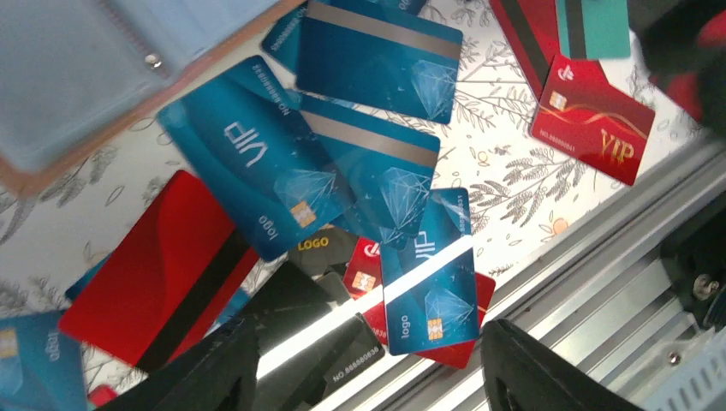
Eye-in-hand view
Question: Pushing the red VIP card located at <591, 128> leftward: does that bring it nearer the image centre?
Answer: yes

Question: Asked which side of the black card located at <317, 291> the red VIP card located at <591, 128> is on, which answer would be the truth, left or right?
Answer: right

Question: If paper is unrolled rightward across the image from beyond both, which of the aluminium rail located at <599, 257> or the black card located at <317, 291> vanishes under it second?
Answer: the aluminium rail

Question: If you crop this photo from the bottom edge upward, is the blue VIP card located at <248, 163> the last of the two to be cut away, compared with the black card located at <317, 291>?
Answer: yes

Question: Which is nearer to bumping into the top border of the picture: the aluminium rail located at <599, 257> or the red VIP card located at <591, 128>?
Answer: the red VIP card

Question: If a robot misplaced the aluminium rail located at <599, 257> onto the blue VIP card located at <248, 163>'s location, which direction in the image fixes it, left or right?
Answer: right

